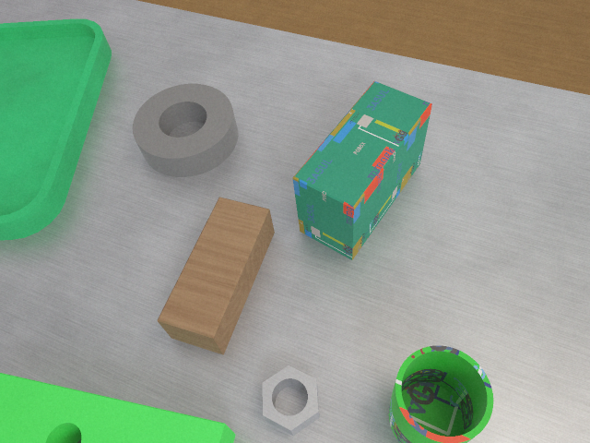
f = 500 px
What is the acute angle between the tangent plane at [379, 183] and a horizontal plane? About 89 degrees.
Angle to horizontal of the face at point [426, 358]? About 89 degrees.
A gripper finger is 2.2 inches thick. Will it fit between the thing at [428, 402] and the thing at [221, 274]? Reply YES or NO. YES.
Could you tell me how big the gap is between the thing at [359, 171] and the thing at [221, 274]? About 0.6 inches.
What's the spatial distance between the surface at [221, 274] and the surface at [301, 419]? About 3.2 inches.
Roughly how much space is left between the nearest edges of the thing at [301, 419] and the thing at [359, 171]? About 2.8 inches.
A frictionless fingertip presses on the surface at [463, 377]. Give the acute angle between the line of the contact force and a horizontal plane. About 1 degree.
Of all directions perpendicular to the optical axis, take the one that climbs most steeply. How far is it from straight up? About 57 degrees.
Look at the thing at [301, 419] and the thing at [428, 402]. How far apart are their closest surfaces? About 1.3 inches.
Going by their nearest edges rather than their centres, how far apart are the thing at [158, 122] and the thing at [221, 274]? About 1.7 inches.
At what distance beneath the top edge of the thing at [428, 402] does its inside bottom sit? About 1.7 inches.
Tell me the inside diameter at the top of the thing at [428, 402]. About 1.3 inches.
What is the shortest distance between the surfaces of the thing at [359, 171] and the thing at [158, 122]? About 2.9 inches.
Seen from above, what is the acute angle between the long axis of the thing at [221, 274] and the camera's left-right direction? About 71 degrees.
